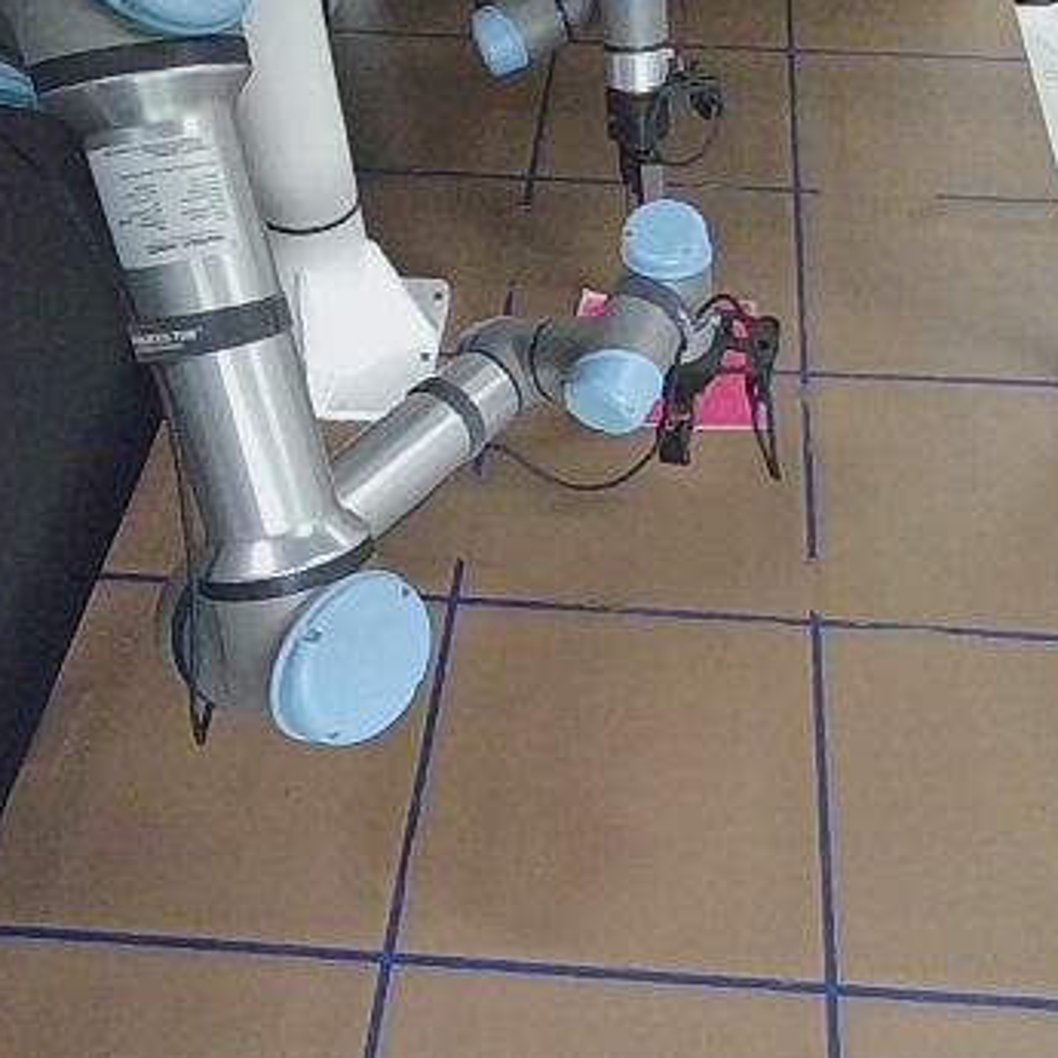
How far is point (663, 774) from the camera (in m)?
1.13
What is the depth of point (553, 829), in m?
1.10
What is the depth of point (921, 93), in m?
1.86
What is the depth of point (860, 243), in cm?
162.6
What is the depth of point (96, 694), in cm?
118.5
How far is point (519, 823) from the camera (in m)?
1.10
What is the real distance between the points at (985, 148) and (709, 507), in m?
0.89
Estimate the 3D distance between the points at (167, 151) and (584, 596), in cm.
71.8
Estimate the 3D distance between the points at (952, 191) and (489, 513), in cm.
91.9
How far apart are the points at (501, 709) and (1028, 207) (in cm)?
113.6
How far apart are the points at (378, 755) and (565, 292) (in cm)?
74.7
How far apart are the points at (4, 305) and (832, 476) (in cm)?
93.3
